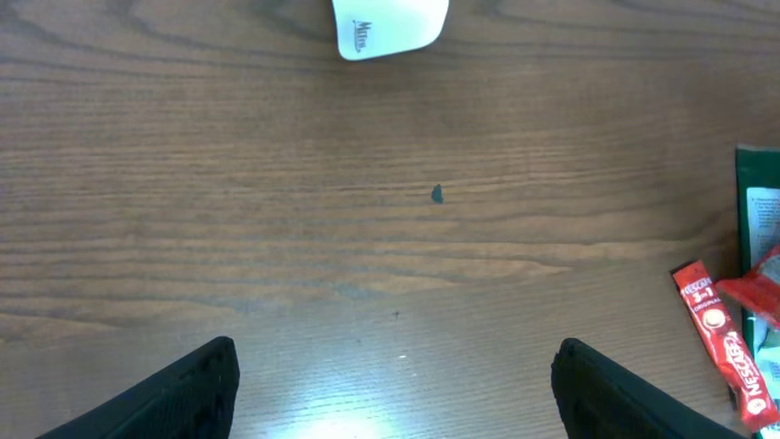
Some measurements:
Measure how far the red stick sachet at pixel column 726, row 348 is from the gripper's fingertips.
About 41 cm

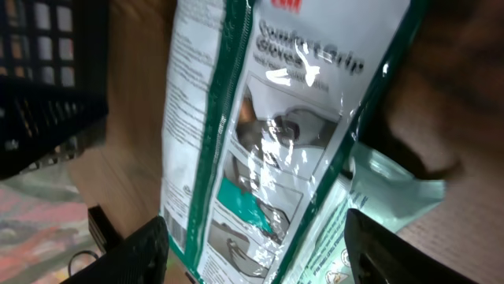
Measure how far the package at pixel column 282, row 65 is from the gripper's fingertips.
About 7 cm

